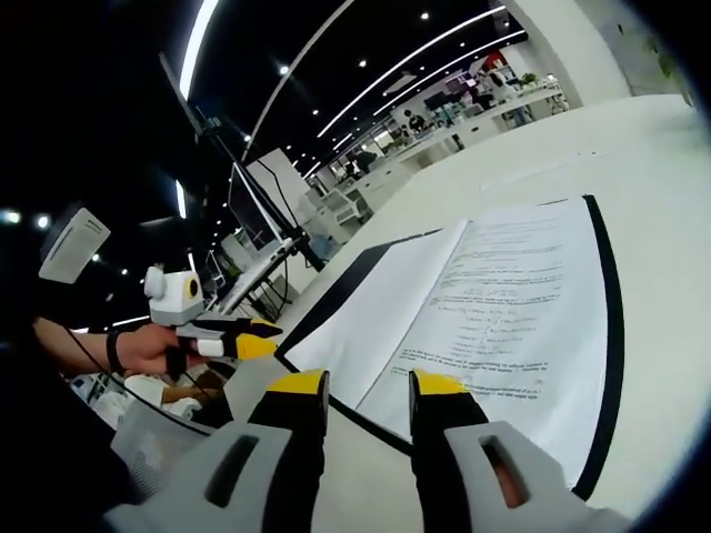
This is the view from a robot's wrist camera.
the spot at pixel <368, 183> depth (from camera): 2841 mm.
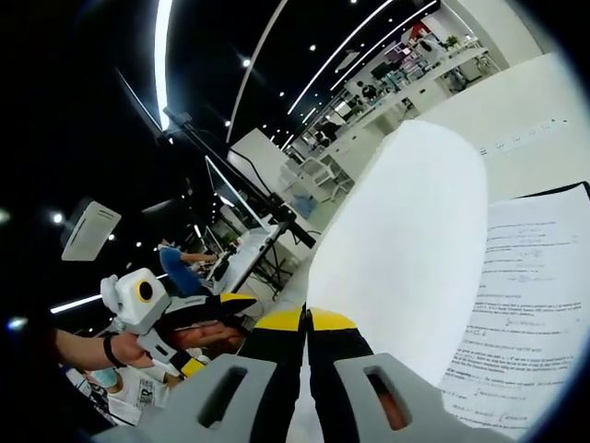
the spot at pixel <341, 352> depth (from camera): 64 mm.
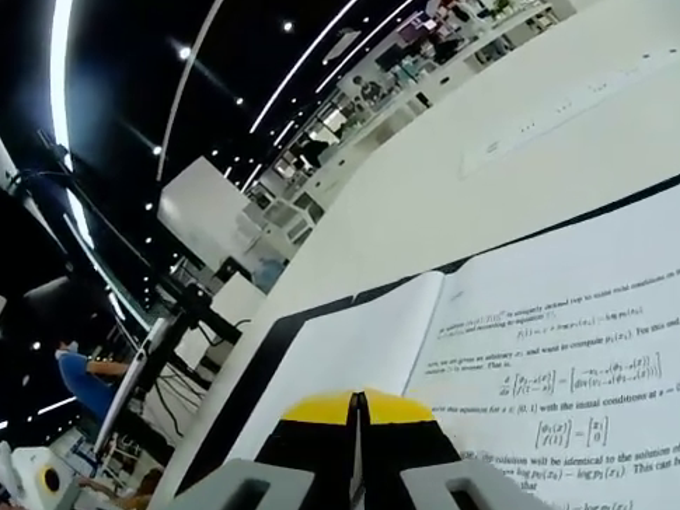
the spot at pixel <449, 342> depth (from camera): 123 mm.
